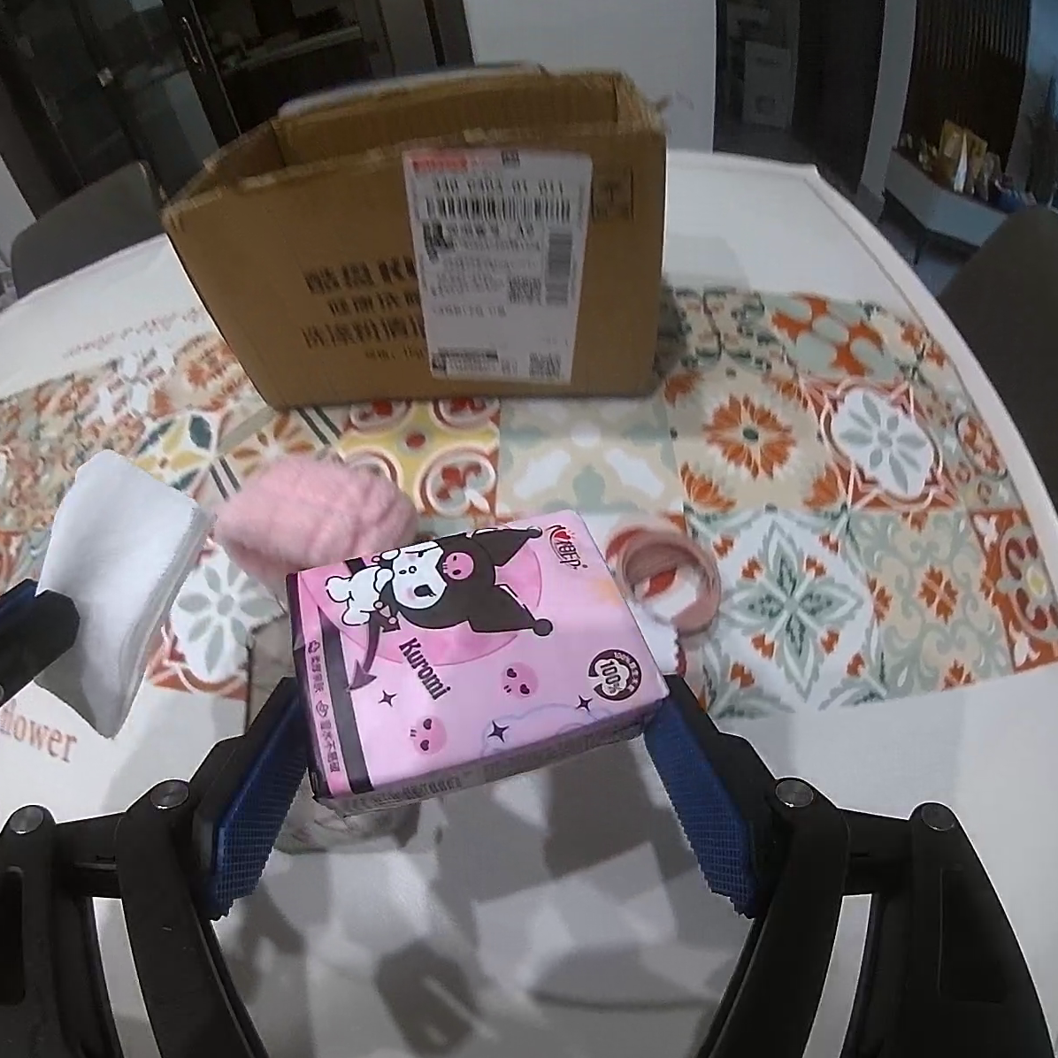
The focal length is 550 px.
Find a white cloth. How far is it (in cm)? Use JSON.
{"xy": [125, 544], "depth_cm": 13.0}
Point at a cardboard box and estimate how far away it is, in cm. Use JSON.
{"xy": [292, 236], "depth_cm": 20.8}
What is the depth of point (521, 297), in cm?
23.1
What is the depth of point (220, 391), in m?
0.346
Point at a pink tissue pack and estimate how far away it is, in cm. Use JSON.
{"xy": [483, 655], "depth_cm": 9.9}
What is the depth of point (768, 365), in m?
0.285
